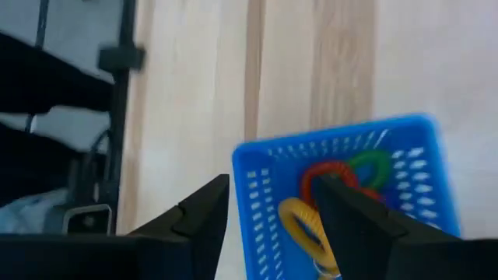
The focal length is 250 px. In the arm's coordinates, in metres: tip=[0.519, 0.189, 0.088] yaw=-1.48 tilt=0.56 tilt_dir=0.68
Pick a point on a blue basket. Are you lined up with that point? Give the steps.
Blue basket: pixel (272, 162)
Going straight down, the gripper lands at: (303, 175)
Offset right in the picture ≈ -0.023 m
Offset up in the picture ≈ 0.010 m
Picture right, in the arm's axes = (cos(yaw), sin(yaw)) = (cos(-1.48), sin(-1.48)) = (0.091, -0.996)
Picture up, in the arm's axes = (-sin(yaw), cos(yaw)) = (0.996, 0.091)
Move = offset right × picture right + offset up × picture up = -0.023 × (0.091, -0.996) + 0.010 × (0.996, 0.091) = (0.008, 0.024) m
New position = tip + move = (0.519, 0.189) + (0.008, 0.024) = (0.527, 0.213) m
Length of the move = √(0.008² + 0.024²) = 0.025 m
Lined up (within 0.02 m)? 0.025 ≥ 0.02, so no
